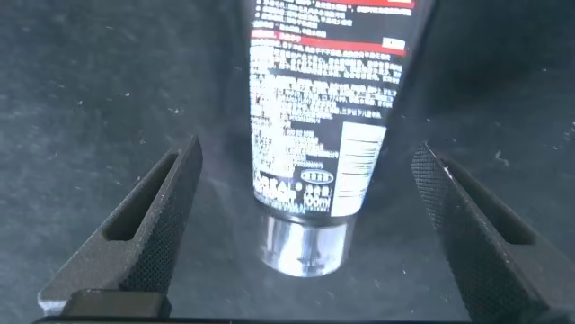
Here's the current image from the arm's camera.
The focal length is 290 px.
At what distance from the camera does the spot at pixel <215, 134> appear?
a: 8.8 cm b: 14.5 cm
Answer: b: 14.5 cm
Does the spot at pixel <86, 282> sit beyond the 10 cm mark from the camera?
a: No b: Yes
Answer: a: No
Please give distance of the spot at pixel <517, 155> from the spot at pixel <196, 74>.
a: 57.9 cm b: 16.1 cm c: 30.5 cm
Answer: b: 16.1 cm
